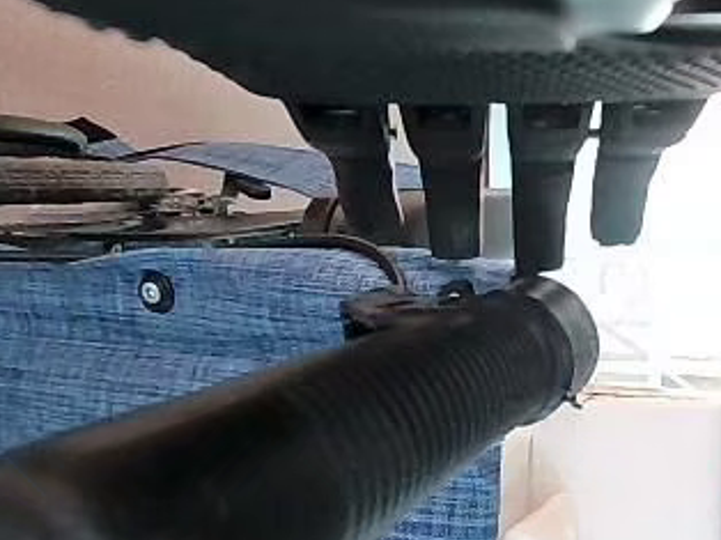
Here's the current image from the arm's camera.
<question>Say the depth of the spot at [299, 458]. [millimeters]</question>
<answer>around 70 mm</answer>
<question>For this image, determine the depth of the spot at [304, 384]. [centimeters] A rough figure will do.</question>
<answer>around 8 cm</answer>
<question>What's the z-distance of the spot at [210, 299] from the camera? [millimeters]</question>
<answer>around 262 mm</answer>
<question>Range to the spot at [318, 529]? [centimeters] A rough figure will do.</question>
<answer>around 7 cm</answer>
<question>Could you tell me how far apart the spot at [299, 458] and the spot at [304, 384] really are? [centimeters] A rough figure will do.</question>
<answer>around 1 cm</answer>
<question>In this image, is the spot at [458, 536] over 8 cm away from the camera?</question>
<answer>yes</answer>
